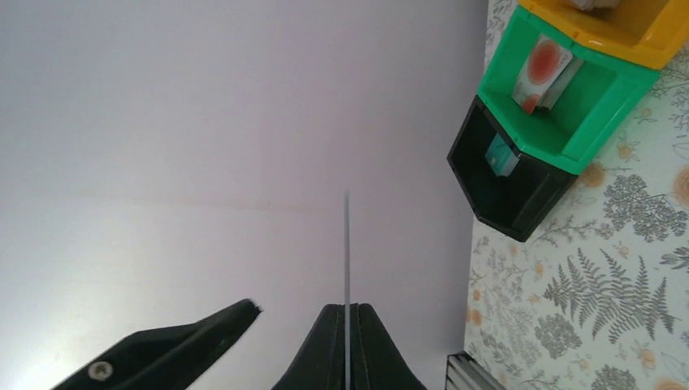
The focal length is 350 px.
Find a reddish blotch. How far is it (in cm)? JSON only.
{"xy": [540, 73], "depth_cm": 43.6}
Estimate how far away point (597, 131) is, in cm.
35.7
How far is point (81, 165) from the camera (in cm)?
55.1
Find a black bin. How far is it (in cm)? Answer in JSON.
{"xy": [504, 191], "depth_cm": 52.6}
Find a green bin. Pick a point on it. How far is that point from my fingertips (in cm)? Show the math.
Where the fingertips would meet: pixel (353, 322), depth ≈ 9.5 cm
Green bin: pixel (569, 122), depth ≈ 43.3 cm
Forward = object depth − fingertip depth = 43.3 − 9.5 = 33.8 cm
Right of the fingertips ≈ 27.7 cm
Down from the fingertips ≈ -12.9 cm
Straight-line distance = √(forward² + right² + down²) = √(33.8² + 27.7² + (-12.9)²) = 45.6 cm
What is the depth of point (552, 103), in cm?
45.3
